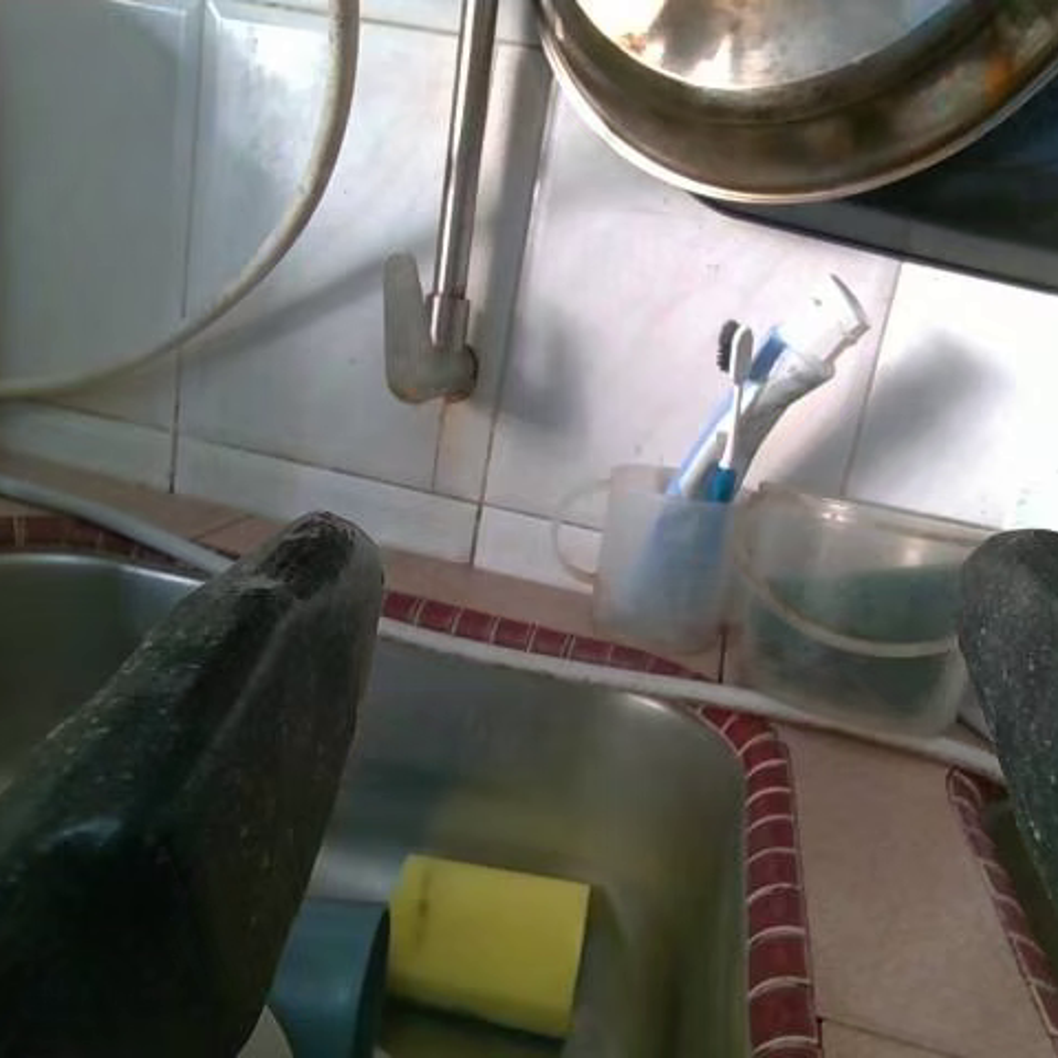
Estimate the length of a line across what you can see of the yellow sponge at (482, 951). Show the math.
Physical span ≈ 6.3 cm
Edges: (471, 1015), (497, 870)
Span in the image = √((497 - 471)² + (1015 - 870)²) = 147 px
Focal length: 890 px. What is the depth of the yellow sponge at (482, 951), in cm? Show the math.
Distance from the camera = focal length · physical span / span in the image = 890 · 6.3 / 147 = 38.1 cm
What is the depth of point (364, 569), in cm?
9.6
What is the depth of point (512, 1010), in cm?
38.0
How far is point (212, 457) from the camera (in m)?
0.515
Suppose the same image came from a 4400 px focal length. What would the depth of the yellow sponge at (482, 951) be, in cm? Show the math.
Distance from the camera = focal length · physical span / span in the image = 4400 · 6.3 / 147 = 188.6 cm
